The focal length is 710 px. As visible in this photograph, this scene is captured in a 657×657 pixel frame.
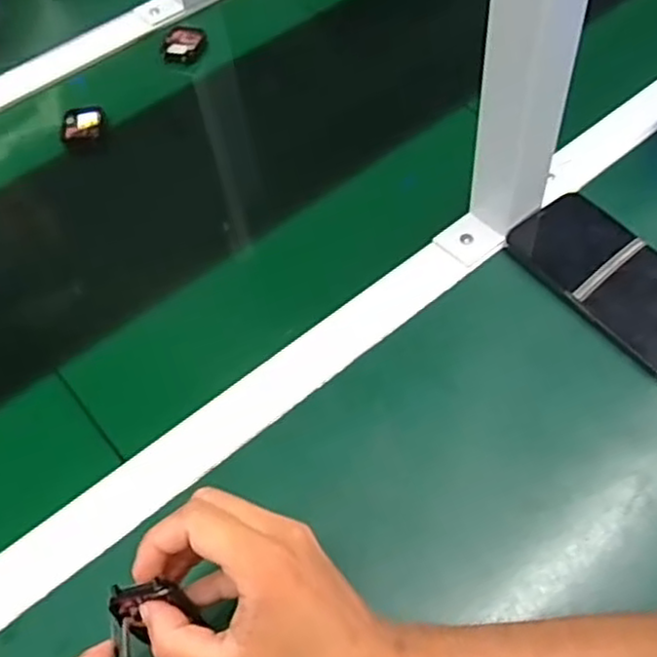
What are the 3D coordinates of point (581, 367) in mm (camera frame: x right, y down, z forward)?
(167, 25, 460)

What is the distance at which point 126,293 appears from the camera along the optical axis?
1.05 metres

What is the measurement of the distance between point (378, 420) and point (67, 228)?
0.70m

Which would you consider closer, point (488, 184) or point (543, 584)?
point (543, 584)

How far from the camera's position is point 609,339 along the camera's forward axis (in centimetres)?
46.9

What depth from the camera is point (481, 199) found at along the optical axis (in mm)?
521

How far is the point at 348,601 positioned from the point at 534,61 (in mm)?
317

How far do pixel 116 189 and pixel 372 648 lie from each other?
0.83 m

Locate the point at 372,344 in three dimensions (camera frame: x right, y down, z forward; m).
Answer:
(0.031, 0.011, 0.487)

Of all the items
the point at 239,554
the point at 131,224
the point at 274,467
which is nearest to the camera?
the point at 239,554

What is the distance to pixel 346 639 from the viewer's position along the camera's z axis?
30.7cm

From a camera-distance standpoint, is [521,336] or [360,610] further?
[521,336]

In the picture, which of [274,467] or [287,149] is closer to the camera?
[274,467]

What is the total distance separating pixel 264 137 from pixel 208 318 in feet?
1.23

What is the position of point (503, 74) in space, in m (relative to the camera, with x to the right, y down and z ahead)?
(0.107, -0.155, 0.438)

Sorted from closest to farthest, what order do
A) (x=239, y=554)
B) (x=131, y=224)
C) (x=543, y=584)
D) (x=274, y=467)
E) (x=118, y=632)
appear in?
(x=239, y=554) < (x=118, y=632) < (x=543, y=584) < (x=274, y=467) < (x=131, y=224)

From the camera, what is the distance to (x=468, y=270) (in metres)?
0.52

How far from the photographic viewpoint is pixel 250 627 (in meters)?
0.30

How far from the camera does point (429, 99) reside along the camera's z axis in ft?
2.26

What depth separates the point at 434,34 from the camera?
2.167ft

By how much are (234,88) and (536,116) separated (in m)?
0.46

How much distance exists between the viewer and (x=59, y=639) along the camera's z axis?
39.8 cm

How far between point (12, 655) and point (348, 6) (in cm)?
62.0
